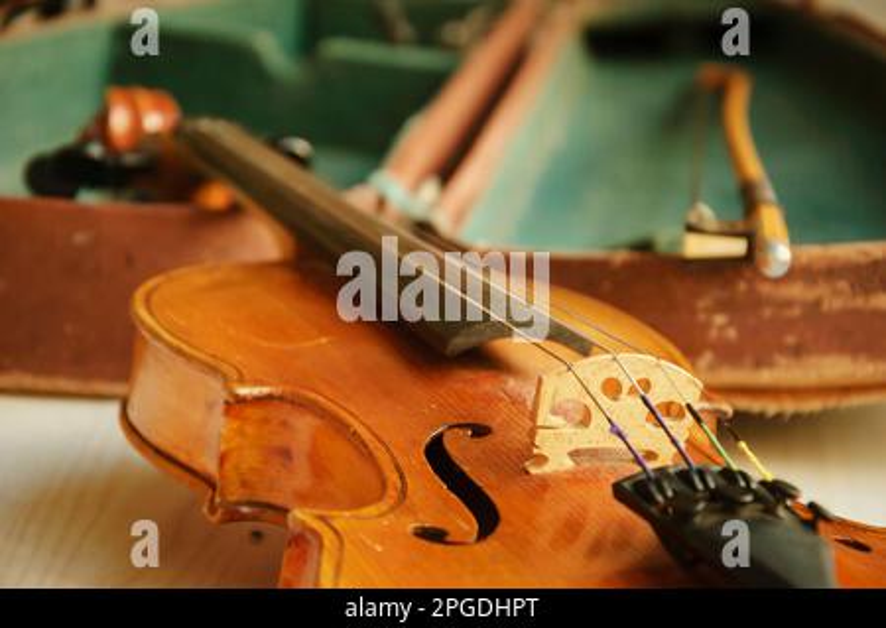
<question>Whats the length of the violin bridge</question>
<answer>Roughly 4.0 cm at its longest.</answer>
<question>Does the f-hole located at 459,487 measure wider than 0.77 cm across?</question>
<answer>yes</answer>
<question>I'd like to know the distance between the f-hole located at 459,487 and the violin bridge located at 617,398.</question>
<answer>4.4 cm or so.</answer>
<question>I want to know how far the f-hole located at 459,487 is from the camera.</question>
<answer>Somewhere near 43.7 cm.</answer>
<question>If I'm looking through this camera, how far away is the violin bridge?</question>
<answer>Roughly 44.9 cm from the viewpoint.</answer>
